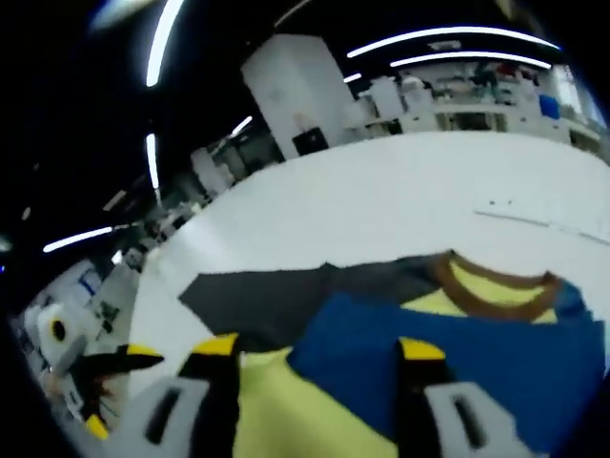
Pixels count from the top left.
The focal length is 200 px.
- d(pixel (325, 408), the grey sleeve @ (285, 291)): 153 millimetres
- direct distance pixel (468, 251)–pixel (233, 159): 5983 millimetres
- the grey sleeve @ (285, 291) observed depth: 245 millimetres
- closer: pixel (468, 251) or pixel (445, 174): Pixel (468, 251)
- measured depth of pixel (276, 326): 202 millimetres
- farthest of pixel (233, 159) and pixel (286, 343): Pixel (233, 159)
